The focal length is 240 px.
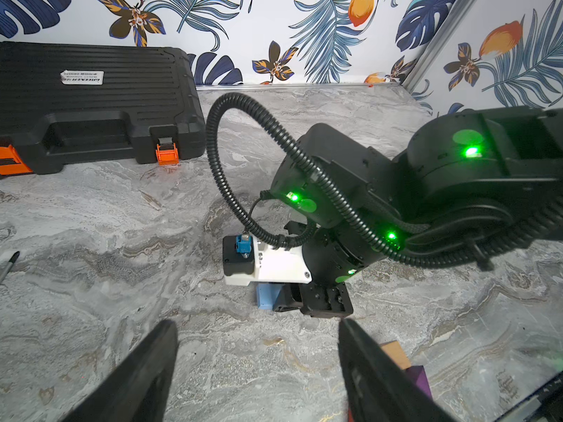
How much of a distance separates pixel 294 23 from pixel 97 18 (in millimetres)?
430

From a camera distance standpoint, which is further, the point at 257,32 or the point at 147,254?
the point at 257,32

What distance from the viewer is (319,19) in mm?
575

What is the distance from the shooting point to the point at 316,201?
0.18 m

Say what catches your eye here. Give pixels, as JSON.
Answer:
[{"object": "blue block", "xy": [265, 298]}]

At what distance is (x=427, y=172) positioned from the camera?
169 millimetres

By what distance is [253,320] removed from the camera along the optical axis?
1.085 ft

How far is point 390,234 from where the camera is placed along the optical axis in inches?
7.37

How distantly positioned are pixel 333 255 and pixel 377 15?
27.10 inches

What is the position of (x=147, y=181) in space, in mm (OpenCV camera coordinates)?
(-238, -49, 395)

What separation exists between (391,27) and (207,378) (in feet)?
2.88

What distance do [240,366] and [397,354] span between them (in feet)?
0.68

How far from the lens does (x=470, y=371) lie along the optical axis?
1.237 feet

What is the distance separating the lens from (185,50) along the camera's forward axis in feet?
1.72

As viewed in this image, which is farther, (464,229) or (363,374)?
(464,229)

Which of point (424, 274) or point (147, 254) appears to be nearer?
point (147, 254)

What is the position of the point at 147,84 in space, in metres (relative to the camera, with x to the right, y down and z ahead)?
(-0.254, -0.225, 0.414)

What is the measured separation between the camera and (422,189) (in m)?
0.17
